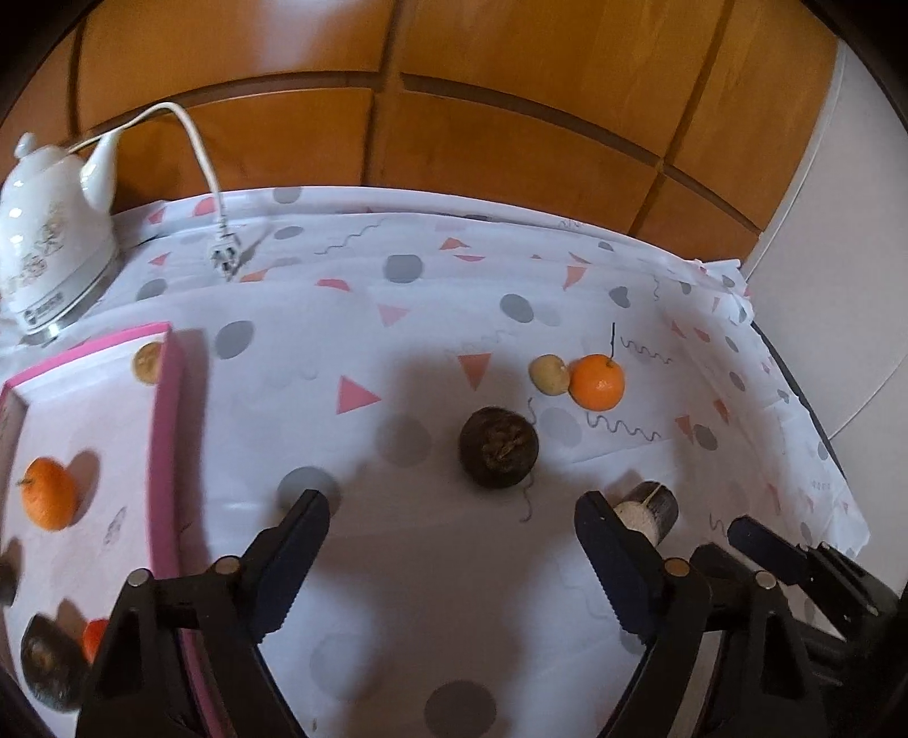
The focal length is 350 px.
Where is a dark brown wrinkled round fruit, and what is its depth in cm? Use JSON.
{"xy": [498, 447], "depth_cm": 17.1}
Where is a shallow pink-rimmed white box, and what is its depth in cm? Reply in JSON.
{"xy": [165, 432], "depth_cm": 13.0}
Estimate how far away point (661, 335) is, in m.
0.333
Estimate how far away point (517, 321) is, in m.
0.277
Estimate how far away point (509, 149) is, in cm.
32.4
